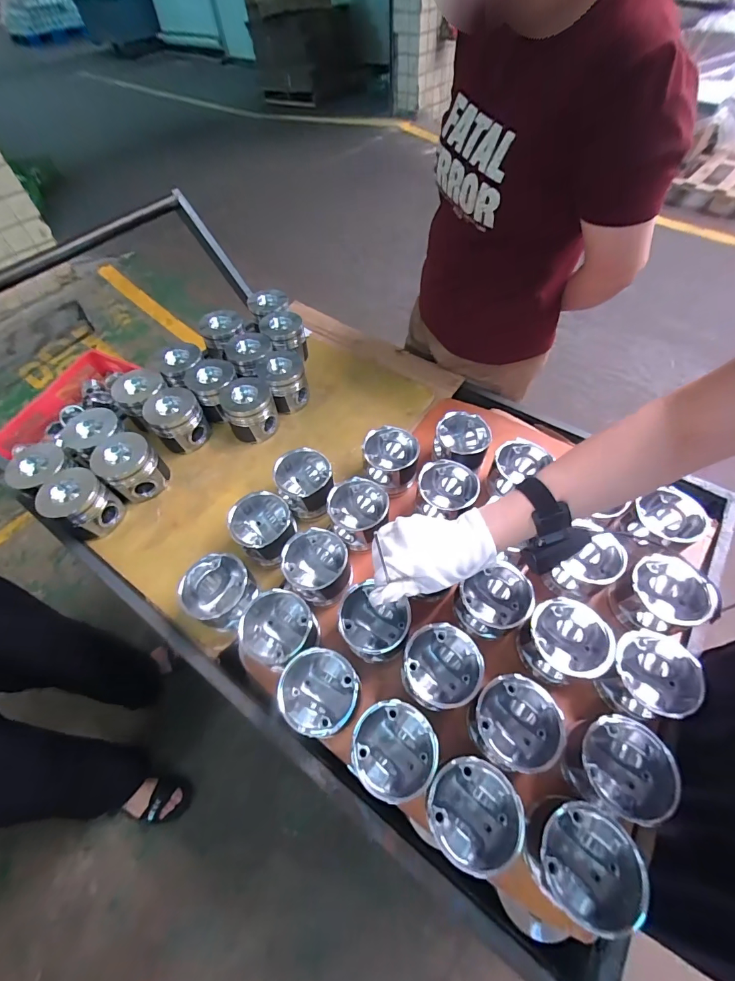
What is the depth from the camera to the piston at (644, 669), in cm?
49.7
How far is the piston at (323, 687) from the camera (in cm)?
50.3
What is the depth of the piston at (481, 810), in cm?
43.2
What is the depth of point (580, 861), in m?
0.379
